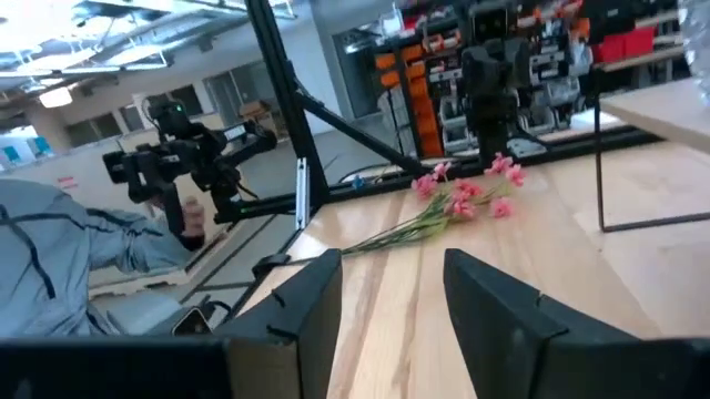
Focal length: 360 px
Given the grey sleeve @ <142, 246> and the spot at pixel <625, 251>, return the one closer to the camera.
The spot at pixel <625, 251>
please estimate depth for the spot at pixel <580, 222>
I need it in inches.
About 16.7in
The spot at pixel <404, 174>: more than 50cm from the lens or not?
Yes
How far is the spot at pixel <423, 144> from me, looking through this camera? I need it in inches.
About 105.0in
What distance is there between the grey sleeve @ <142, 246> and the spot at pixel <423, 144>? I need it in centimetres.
About 222.6cm
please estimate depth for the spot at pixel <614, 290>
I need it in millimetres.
About 312mm
